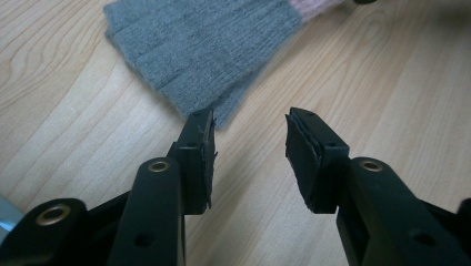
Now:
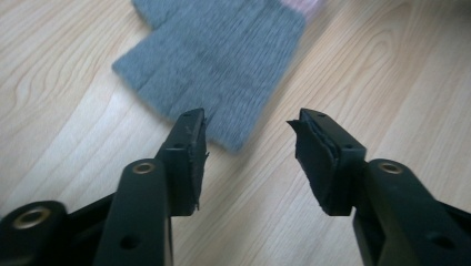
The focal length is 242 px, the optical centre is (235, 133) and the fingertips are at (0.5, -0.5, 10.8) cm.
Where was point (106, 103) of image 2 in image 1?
[107, 76]
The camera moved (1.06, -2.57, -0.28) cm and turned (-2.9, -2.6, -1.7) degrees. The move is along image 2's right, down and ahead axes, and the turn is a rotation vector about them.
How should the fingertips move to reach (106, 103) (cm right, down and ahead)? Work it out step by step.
In image 1: (107, 76)
Lens distortion: small
Corrected for the turn = (107, 76) rotated by (2.9, 2.6, 1.7) degrees = (121, 61)
Disparity in y = 61 − 103 = -42 px
Pixels from centre = 61 − 133 = -72 px
Depth = (focal length × move down − pixels from centre × move ahead) ÷ disparity = (242 × (-2.57) − (-72) × (-0.28)) ÷ (-42) = (-621.94 − 20.16) ÷ (-42) = -642.1 ÷ (-42) = 15.3 cm
Right of the camera = (x − centre x) × depth ÷ focal length = (106 − 235) × 15.3 ÷ 242 = -8.2 cm
Down from the camera = (y − centre y) × depth ÷ focal length = (103 − 133) × 15.3 ÷ 242 = -1.9 cm
Offset = (right, down, depth) − fingertips = (-8.2, -1.9, 15.3) − (0.5, -0.5, 10.8) = (-8.7, -1.4, 4.5) cm
Between the fingers? no
